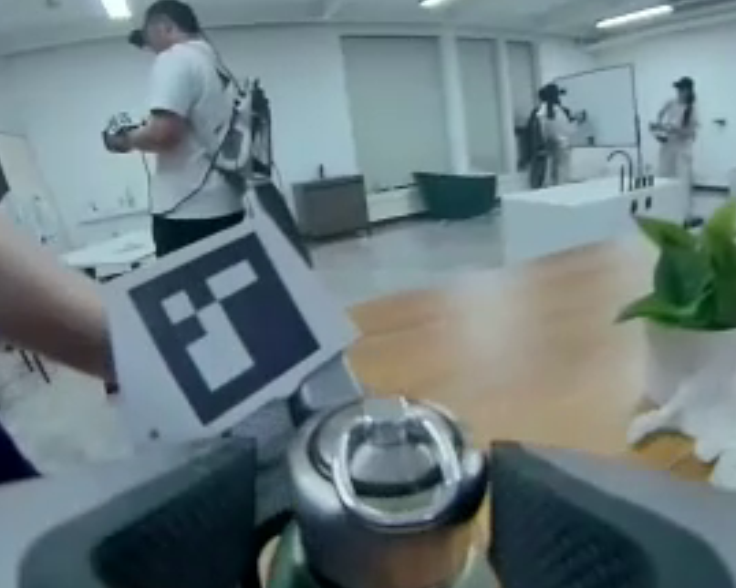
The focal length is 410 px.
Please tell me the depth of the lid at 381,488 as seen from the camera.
0.09 m
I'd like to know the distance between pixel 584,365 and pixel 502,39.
5.27 m
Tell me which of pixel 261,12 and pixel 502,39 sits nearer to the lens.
pixel 261,12
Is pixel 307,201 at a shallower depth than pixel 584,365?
no
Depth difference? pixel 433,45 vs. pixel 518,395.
3.91 m
